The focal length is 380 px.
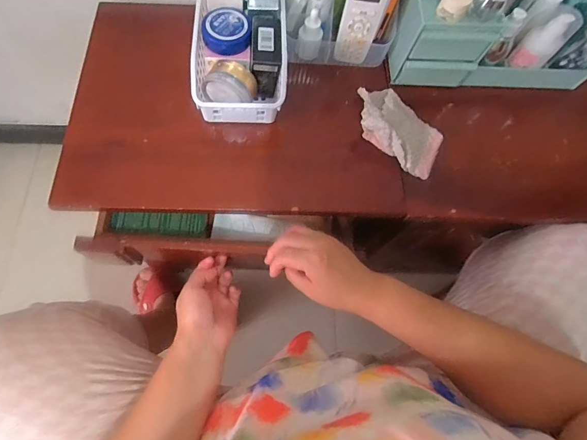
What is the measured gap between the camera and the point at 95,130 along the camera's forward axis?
19.86 inches

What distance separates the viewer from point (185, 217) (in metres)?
0.551

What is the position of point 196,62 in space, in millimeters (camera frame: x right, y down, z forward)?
(-126, -205, 471)

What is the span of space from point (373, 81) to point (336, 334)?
1.824 ft

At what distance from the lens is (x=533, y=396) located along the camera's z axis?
1.254ft

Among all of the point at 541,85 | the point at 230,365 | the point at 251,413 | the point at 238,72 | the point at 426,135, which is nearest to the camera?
the point at 251,413

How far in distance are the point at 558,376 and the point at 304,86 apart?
55.7 centimetres

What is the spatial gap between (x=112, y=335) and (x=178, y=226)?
0.167 metres

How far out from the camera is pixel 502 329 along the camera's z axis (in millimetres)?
418

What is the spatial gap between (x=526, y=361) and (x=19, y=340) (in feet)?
1.746

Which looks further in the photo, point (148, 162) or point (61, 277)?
point (61, 277)

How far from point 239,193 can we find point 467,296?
350 millimetres

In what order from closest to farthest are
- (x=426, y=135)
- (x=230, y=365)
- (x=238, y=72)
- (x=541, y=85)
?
1. (x=238, y=72)
2. (x=426, y=135)
3. (x=541, y=85)
4. (x=230, y=365)

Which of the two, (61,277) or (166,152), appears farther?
(61,277)

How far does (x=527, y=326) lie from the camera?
1.674ft

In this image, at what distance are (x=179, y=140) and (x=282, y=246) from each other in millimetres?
214

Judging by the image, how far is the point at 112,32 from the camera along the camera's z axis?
0.549 m

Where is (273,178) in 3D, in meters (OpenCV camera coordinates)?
(-0.030, -0.058, 0.518)

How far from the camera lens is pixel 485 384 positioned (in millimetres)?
404

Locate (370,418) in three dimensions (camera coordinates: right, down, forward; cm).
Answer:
(6.2, 16.2, 33.7)

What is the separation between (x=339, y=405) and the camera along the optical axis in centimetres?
38.7

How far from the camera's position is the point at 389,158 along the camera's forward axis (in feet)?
1.748

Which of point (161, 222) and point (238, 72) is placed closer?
point (238, 72)
